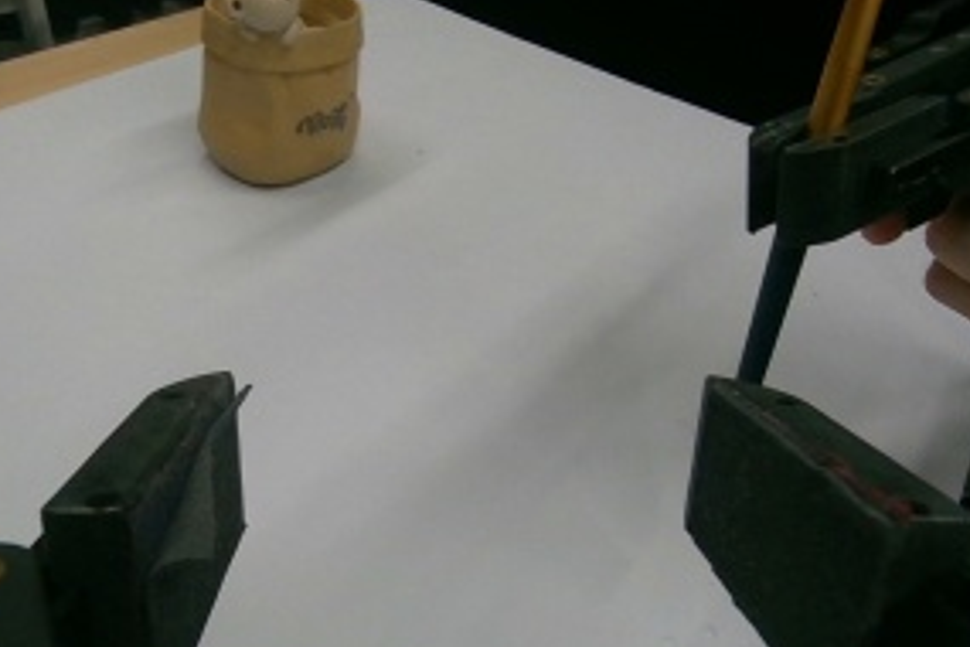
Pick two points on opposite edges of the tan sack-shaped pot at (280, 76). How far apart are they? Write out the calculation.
Physical span ≈ 7.6 cm
Opposite edges: (203, 81), (356, 87)
Apparent span = sqrt((356 - 203)^2 + (87 - 81)^2) = 153 px
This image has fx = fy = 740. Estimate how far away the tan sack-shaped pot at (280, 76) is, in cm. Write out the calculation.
Depth = focal length * physical span / apparent span = 740 * 7.6 / 153 = 36.8 cm
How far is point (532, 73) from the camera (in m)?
0.522
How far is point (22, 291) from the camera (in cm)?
31.4
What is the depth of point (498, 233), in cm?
38.1
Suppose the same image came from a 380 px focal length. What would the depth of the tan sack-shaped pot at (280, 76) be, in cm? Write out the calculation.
Depth = focal length * physical span / apparent span = 380 * 7.6 / 153 = 18.9 cm
